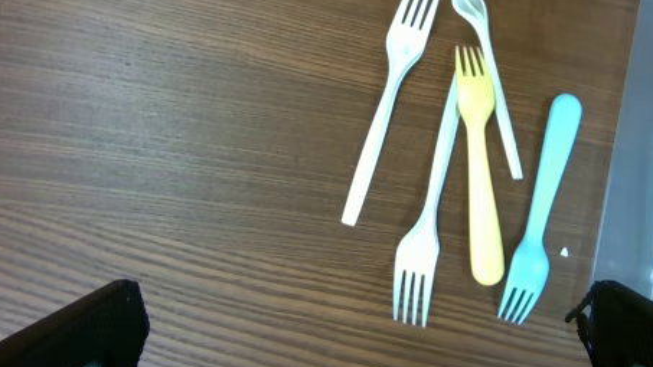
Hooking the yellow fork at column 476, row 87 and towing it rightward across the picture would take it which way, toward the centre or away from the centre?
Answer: away from the centre
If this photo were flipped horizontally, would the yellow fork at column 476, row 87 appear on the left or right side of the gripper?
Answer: left
